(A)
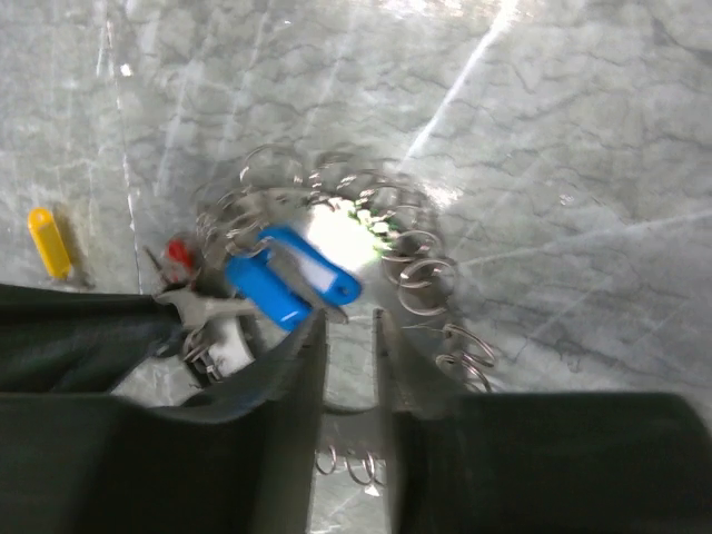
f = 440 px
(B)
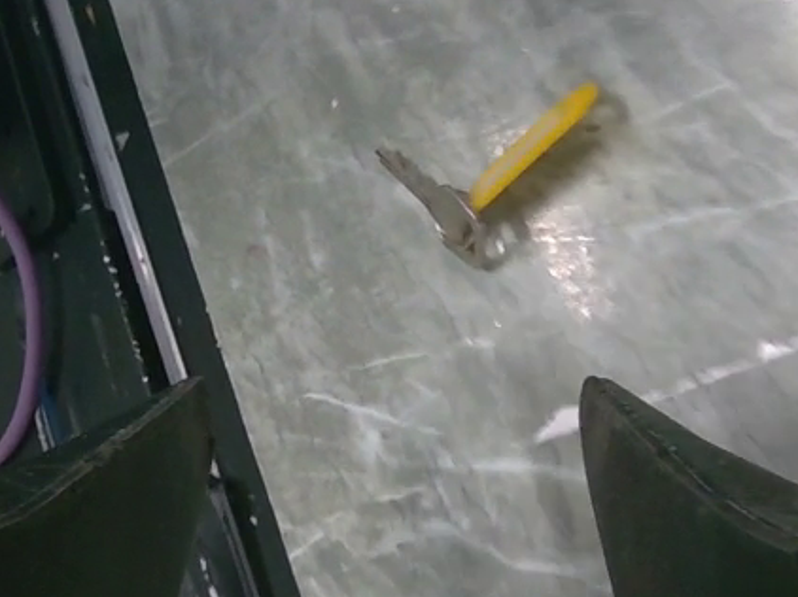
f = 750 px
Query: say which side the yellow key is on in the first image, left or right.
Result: Left.
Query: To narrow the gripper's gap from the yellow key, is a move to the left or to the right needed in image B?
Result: Right.
